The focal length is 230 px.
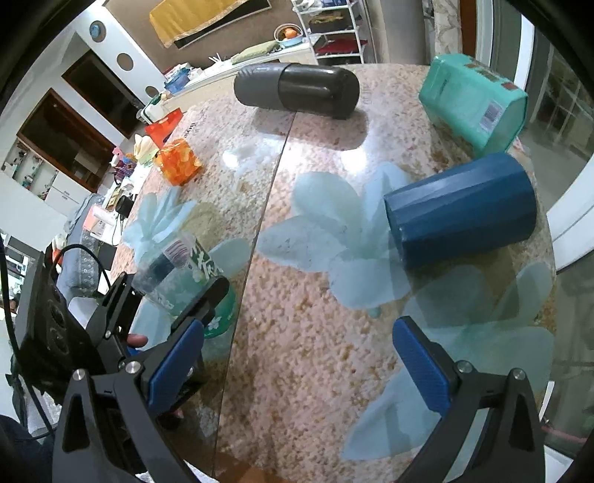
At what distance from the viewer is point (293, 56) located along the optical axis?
3.768 ft

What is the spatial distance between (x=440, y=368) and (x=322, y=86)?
0.919ft

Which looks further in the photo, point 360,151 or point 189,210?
point 189,210

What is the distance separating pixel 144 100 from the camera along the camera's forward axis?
6.712ft

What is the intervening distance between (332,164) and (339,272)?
12.1 centimetres

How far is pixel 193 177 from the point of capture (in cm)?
31.0

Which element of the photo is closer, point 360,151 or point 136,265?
point 360,151

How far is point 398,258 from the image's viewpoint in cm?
18.0

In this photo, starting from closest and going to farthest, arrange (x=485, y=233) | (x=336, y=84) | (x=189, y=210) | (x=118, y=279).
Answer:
(x=485, y=233), (x=118, y=279), (x=336, y=84), (x=189, y=210)

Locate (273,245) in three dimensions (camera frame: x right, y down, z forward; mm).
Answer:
(-25, -8, 223)

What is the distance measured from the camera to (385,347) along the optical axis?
16.0cm

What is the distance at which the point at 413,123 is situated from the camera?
0.724ft

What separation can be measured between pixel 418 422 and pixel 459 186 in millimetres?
182

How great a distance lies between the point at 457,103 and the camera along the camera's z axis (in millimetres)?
135

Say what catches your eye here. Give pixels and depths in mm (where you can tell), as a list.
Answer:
- table [316, 334]: 181 mm
- dark blue cup [460, 212]: 118 mm
- teal packet [475, 108]

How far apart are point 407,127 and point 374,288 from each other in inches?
7.77

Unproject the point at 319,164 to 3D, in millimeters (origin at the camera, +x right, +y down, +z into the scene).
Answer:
(23, -99, 240)

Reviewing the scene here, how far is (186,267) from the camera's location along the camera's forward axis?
5.46 inches
